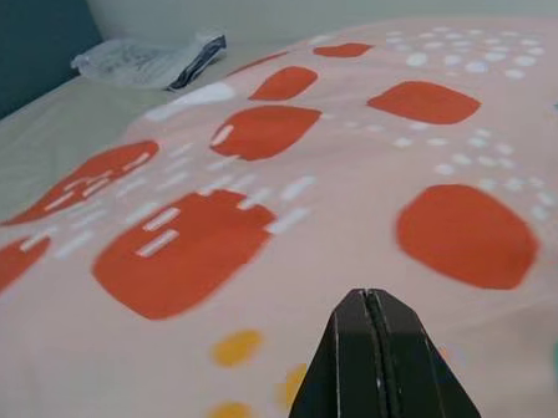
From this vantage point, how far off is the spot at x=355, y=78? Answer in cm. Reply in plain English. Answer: From the viewpoint of this photo, the spot at x=355, y=78 is 35.0cm away.
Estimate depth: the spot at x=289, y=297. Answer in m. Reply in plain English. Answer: From the lens, the spot at x=289, y=297 is about 0.185m away.
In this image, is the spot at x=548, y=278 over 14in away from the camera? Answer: no
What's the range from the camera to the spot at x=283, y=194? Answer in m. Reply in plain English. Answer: The estimated depth of the spot at x=283, y=194 from the camera is 0.240m.
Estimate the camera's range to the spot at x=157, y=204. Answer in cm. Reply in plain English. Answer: In camera coordinates, the spot at x=157, y=204 has a depth of 25.1cm.
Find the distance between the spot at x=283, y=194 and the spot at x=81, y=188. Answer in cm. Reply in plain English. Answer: In the real scene, the spot at x=283, y=194 and the spot at x=81, y=188 are separated by 13.9cm, point to point.
